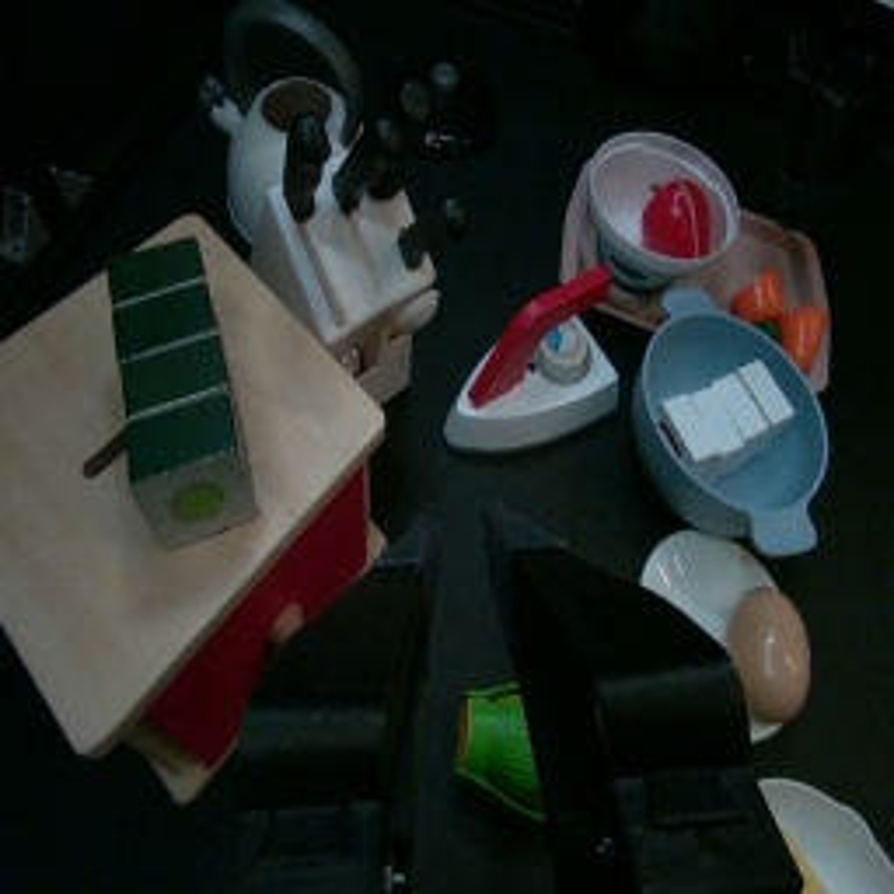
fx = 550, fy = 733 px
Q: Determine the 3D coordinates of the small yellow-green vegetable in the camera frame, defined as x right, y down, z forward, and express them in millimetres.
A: [25, 101, 263]
